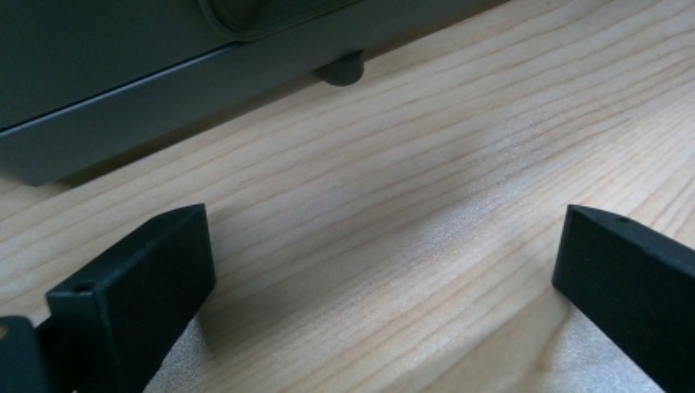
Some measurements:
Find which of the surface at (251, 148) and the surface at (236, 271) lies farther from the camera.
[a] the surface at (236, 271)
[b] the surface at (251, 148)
[b]
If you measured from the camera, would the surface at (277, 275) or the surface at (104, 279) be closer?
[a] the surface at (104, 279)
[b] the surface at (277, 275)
[a]
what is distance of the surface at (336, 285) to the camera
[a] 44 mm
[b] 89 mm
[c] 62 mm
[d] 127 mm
[d]
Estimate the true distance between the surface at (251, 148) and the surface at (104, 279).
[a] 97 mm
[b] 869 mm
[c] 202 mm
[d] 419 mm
[a]
